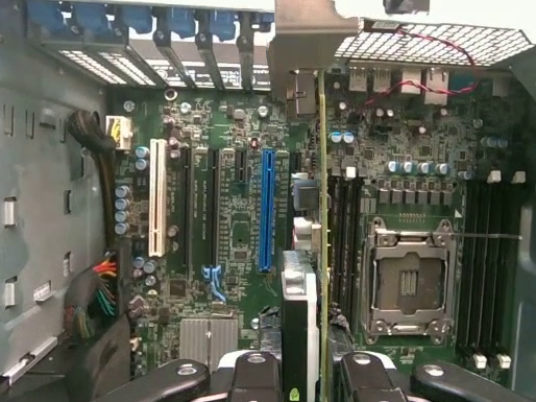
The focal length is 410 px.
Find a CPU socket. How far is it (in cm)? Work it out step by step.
Position in the image: (409, 264)
Edges: (405, 335), (409, 231)
Apparent size = √((409 − 405)² + (335 − 231)²) = 104 px
Physical size ≈ 8.3 cm
Depth = focal length × physical size / apparent size = 410 × 8.3 / 104 = 32.7 cm
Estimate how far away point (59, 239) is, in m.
0.243
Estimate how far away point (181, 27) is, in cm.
19.0
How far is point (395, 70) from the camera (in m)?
0.296
